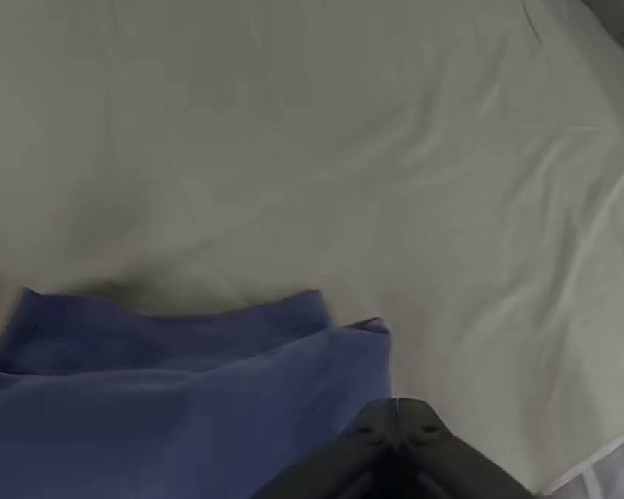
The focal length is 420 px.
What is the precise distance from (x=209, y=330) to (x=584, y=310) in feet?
1.118

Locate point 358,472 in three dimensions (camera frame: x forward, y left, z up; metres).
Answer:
(0.075, -0.007, -0.043)

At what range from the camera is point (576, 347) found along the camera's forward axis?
0.320 metres

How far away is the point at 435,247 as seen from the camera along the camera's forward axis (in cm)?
30.2

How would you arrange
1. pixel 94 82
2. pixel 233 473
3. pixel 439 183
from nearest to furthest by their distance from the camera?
pixel 233 473 → pixel 94 82 → pixel 439 183

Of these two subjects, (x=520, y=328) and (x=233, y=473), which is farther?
(x=520, y=328)

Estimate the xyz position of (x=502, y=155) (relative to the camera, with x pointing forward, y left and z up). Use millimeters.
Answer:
(390, -192, 96)

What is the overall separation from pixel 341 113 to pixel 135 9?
0.190 metres

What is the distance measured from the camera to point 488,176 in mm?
365

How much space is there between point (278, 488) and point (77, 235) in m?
0.188

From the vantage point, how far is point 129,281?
0.690 feet

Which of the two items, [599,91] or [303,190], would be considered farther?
[599,91]

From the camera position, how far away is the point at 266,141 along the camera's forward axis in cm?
28.1

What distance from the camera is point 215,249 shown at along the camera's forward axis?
237mm

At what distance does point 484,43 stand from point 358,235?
392 millimetres

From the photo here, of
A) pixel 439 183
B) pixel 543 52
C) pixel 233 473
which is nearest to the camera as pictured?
pixel 233 473

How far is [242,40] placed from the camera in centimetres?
31.5

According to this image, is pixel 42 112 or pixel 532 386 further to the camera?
pixel 532 386

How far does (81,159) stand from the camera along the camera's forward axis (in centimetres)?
22.5

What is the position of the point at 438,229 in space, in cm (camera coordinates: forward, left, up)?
(31.1, -9.6, 1.5)

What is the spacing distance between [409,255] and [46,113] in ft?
0.849

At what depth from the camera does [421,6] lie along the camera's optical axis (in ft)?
1.517

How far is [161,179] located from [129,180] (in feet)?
0.061
